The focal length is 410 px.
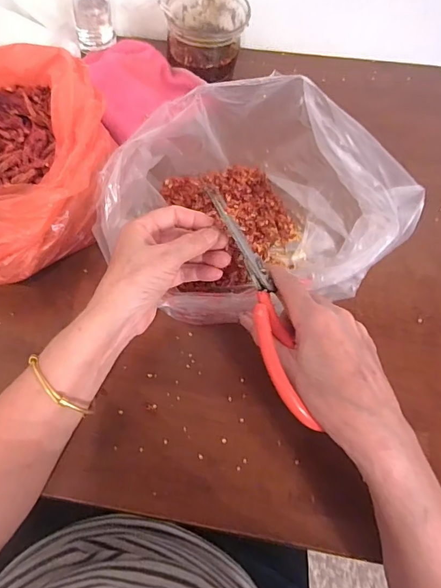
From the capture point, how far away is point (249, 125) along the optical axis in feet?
1.36

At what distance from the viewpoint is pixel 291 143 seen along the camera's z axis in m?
0.43

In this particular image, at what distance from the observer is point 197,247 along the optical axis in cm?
33.3

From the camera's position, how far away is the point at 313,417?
29.7cm

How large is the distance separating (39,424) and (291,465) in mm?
209

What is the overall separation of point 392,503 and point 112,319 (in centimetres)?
21.1

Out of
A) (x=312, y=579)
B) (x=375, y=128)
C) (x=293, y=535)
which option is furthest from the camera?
(x=312, y=579)

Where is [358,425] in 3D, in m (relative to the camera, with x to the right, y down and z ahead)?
(0.081, 0.081, 0.283)

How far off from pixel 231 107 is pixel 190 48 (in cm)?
17.9

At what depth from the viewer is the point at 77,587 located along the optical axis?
12.46 inches

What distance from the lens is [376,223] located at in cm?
37.3

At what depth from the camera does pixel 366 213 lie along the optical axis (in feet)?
1.25

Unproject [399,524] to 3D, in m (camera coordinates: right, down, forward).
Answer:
(0.106, 0.142, 0.292)

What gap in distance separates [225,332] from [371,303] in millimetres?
149

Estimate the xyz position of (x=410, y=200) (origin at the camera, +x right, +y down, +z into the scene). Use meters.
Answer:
(0.146, -0.077, 0.354)

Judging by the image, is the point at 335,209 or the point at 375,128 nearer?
the point at 335,209

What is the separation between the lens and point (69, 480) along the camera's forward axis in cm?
32.8

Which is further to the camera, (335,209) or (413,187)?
(335,209)

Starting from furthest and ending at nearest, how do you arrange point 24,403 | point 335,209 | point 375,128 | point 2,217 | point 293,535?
1. point 375,128
2. point 335,209
3. point 293,535
4. point 2,217
5. point 24,403

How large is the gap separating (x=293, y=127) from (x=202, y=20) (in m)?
0.26

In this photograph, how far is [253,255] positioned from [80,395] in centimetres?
17.7

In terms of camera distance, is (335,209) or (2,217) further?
(335,209)

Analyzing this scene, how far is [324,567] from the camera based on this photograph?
3.379ft
